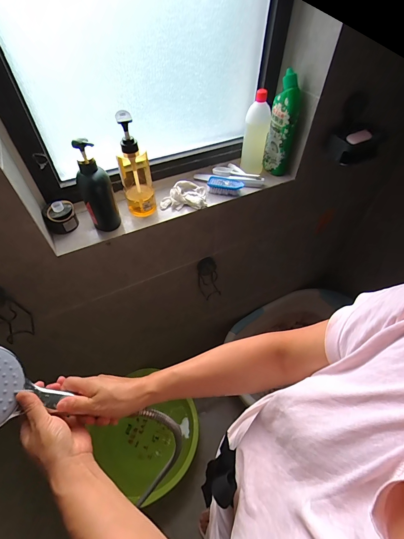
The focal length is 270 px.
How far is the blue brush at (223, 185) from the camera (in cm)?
73.8
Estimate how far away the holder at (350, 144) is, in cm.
71.1
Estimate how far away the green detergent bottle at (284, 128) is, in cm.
71.6
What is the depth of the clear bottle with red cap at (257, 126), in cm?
71.5
